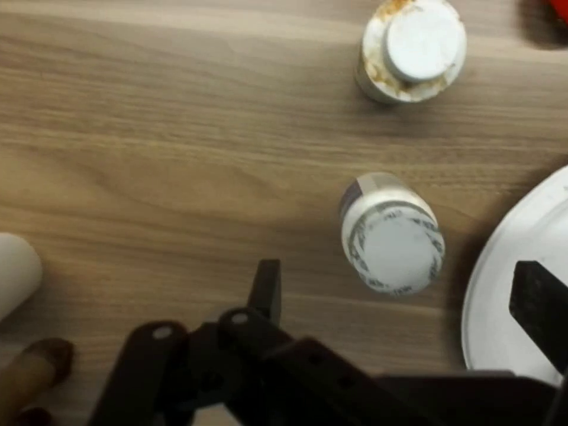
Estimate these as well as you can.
Is the surface at (315,41) or is the white pill bottle at (393,236) the farther one from the camera?
the surface at (315,41)
Give me the depth of the surface at (335,157). No need to be exact. Say it as you would aloud.
ten inches
How far does the surface at (538,305) sit from the white pill bottle at (393,236)? No need to be exact. Say it as you would aloud.
two inches
Could you tell me how far apart the surface at (335,157) and the surface at (1,257) really are? No need to be exact. Say it as you would aloud.
eight inches
In terms of distance from the camera, does the surface at (538,305) exceed the surface at (265,140)?
no
What depth would a depth sensor at the camera report for the surface at (1,257)? No need to be exact. Say it as you would aloud.
ten inches
what depth is the surface at (222,80) at
No need to be exact. Say it as you would aloud.
ten inches
